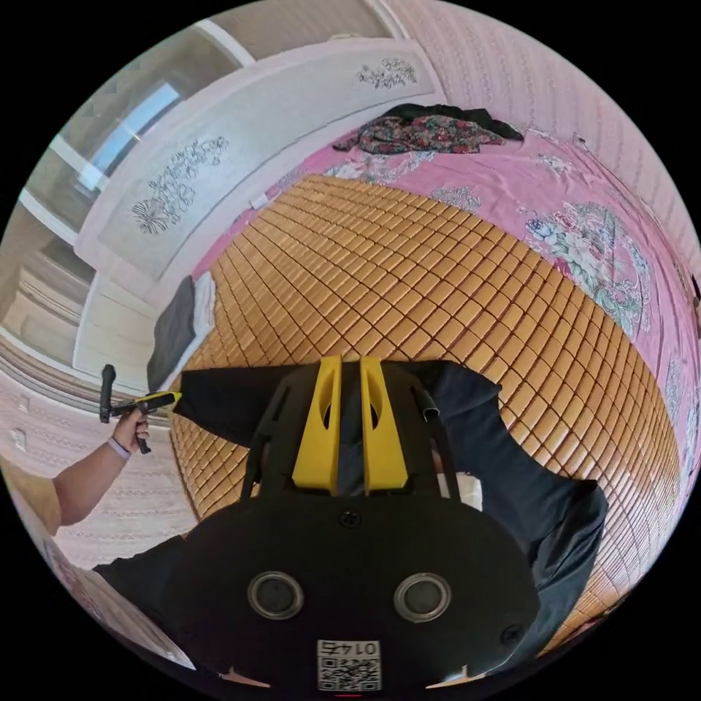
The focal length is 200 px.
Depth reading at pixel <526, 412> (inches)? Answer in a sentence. The range from the camera to pixel <526, 412> is 7.8 in.
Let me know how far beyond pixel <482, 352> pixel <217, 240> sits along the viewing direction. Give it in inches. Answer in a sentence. The depth gap between pixel <482, 352> and the farther pixel <217, 240> is 16.5 in.
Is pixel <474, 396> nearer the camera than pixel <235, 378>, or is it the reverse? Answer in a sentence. Between pixel <474, 396> and pixel <235, 378>, the one that comes first in depth is pixel <474, 396>.
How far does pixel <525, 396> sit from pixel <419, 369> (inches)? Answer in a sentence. Pixel <525, 396> lies at a distance from pixel <419, 369> of about 5.9 in.
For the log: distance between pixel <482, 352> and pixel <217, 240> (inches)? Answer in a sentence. A straight line from pixel <482, 352> to pixel <217, 240> would be 37.8 in long.
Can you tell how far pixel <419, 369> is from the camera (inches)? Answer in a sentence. Measured from the camera, pixel <419, 369> is 9.8 in away.
